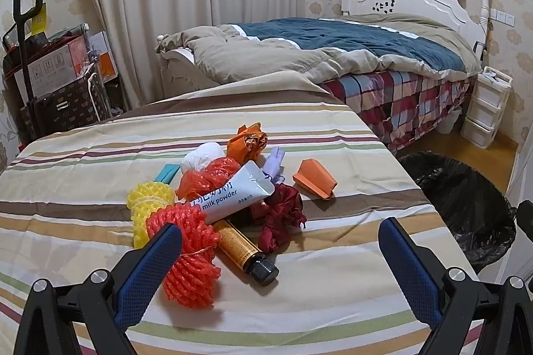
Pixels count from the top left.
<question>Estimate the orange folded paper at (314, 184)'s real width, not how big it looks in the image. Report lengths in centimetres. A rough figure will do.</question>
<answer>I'd estimate 3 cm.</answer>
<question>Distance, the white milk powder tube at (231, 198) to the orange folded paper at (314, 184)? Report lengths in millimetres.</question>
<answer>approx 101 mm</answer>
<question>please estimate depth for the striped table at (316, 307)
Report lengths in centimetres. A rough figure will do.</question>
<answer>Looks like 16 cm.</answer>
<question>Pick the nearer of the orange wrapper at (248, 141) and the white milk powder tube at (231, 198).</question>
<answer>It looks like the white milk powder tube is nearer.</answer>
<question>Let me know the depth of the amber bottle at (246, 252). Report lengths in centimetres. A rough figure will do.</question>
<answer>Roughly 19 cm.</answer>
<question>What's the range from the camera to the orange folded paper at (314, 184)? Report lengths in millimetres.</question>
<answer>Somewhere near 269 mm.</answer>
